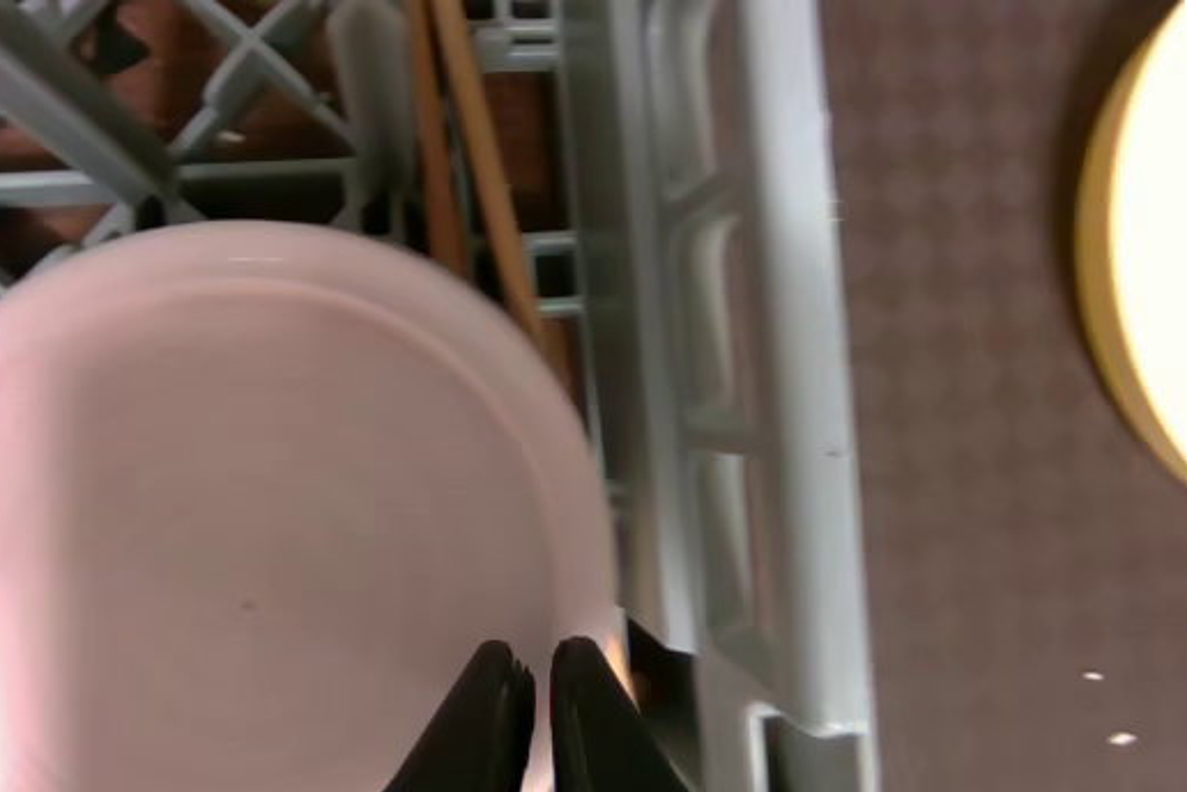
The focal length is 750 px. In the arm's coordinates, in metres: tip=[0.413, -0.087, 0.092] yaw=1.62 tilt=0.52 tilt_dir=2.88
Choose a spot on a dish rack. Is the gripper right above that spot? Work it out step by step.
Dish rack: at (698, 298)
Going straight down, the gripper lands at: (512, 664)
Offset right in the image ≈ 0.034 m
Offset up in the image ≈ 0.054 m
Image right, in the arm's axes = (cos(yaw), sin(yaw)) = (cos(1.62), sin(1.62)) = (-0.049, 0.999)
Image up, in the arm's axes = (-sin(yaw), cos(yaw)) = (-0.999, -0.049)
Move = offset right × image right + offset up × image up = 0.034 × (-0.049, 0.999) + 0.054 × (-0.999, -0.049) = (-0.056, 0.031) m
New position = tip + move = (0.413, -0.087) + (-0.056, 0.031) = (0.357, -0.056) m
Distance to move = √((-0.056)² + 0.031²) = 0.064 m
Lined up (within 0.02 m)? 0.064 ≥ 0.02, so no
